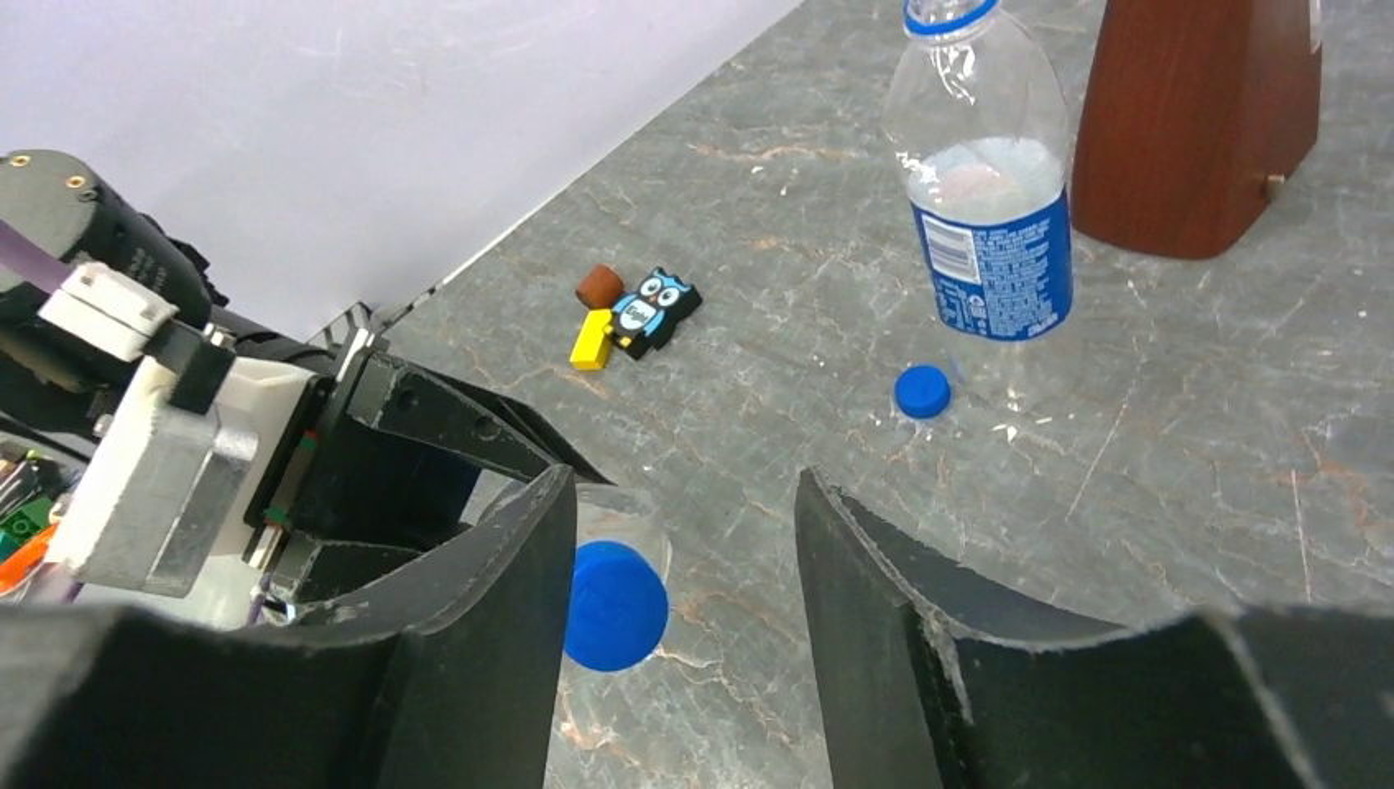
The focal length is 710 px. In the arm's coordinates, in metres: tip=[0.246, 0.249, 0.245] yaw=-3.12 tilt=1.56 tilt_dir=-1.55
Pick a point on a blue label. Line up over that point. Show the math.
Blue label: at (1000, 263)
Where the gripper would land: (900, 733)
Error right in the image ≈ 0.090 m
Error up in the image ≈ 0.143 m
Image right, in the arm's axes = (cos(yaw), sin(yaw)) = (cos(-3.12), sin(-3.12)) = (-1.000, -0.022)
Image up, in the arm's axes = (-sin(yaw), cos(yaw)) = (0.022, -1.000)
Move = error right · image right + error up · image up = 0.090 · (-1.000, -0.022) + 0.143 · (0.022, -1.000) = (-0.087, -0.145) m
Target = tip + move = (0.246, 0.249) + (-0.087, -0.145) = (0.159, 0.104) m
Length of the move = √((-0.087)² + (-0.145)²) = 0.169 m
Lined up already (within 0.02 m)? 0.169 ≥ 0.02, so no
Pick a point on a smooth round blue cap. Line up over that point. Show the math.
Smooth round blue cap: at (921, 385)
Where the gripper would land: (900, 733)
Error right in the image ≈ 0.047 m
Error up in the image ≈ 0.175 m
Image right, in the arm's axes = (cos(yaw), sin(yaw)) = (cos(-3.12), sin(-3.12)) = (-1.000, -0.022)
Image up, in the arm's axes = (-sin(yaw), cos(yaw)) = (0.022, -1.000)
Move = error right · image right + error up · image up = 0.047 · (-1.000, -0.022) + 0.175 · (0.022, -1.000) = (-0.043, -0.176) m
Target = tip + move = (0.246, 0.249) + (-0.043, -0.176) = (0.203, 0.073) m
Length of the move = √((-0.043)² + (-0.176)²) = 0.181 m
Lined up already (within 0.02 m)? 0.181 ≥ 0.02, so no
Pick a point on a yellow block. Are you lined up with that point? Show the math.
Yellow block: at (592, 341)
Where the gripper would land: (900, 733)
Error right in the image ≈ -0.179 m
Error up in the image ≈ 0.296 m
Image right, in the arm's axes = (cos(yaw), sin(yaw)) = (cos(-3.12), sin(-3.12)) = (-1.000, -0.022)
Image up, in the arm's axes = (-sin(yaw), cos(yaw)) = (0.022, -1.000)
Move = error right · image right + error up · image up = -0.179 · (-1.000, -0.022) + 0.296 · (0.022, -1.000) = (0.186, -0.292) m
Target = tip + move = (0.246, 0.249) + (0.186, -0.292) = (0.432, -0.043) m
Length of the move = √(0.186² + (-0.292)²) = 0.346 m
Lined up (within 0.02 m)? 0.346 ≥ 0.02, so no
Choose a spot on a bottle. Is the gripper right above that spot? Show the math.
Bottle: at (975, 115)
Where the gripper would land: (900, 733)
Error right in the image ≈ 0.090 m
Error up in the image ≈ 0.150 m
Image right, in the arm's axes = (cos(yaw), sin(yaw)) = (cos(-3.12), sin(-3.12)) = (-1.000, -0.022)
Image up, in the arm's axes = (-sin(yaw), cos(yaw)) = (0.022, -1.000)
Move = error right · image right + error up · image up = 0.090 · (-1.000, -0.022) + 0.150 · (0.022, -1.000) = (-0.087, -0.152) m
Target = tip + move = (0.246, 0.249) + (-0.087, -0.152) = (0.159, 0.097) m
Length of the move = √((-0.087)² + (-0.152)²) = 0.175 m
Lined up (within 0.02 m)? 0.175 ≥ 0.02, so no
